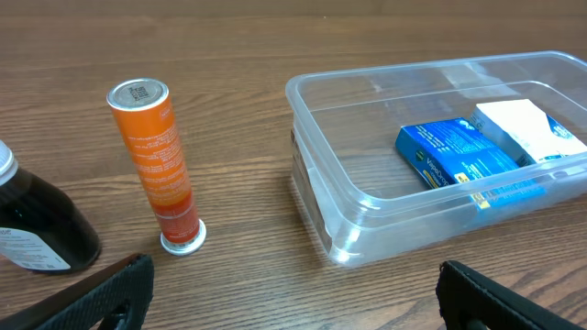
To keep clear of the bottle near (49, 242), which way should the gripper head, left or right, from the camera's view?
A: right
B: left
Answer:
A
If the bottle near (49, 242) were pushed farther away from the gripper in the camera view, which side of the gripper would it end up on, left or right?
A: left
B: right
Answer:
A
